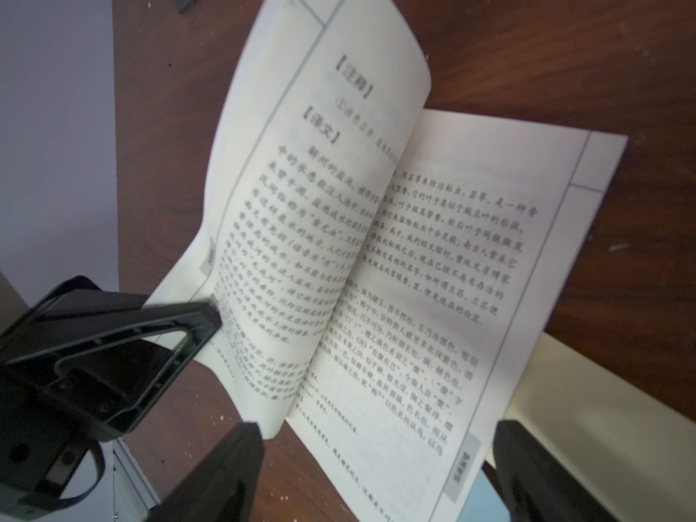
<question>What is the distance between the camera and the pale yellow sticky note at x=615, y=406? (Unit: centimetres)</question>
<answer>Approx. 9.2 cm</answer>
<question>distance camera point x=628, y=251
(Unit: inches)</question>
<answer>Approx. 3.5 in</answer>
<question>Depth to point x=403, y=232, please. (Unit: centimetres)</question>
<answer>Approx. 14.0 cm</answer>
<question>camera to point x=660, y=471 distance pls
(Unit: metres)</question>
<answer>Approx. 0.085 m</answer>
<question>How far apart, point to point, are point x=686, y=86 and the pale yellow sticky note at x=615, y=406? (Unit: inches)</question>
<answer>Approx. 3.7 in</answer>
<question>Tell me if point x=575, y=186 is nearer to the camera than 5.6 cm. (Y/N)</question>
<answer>N</answer>
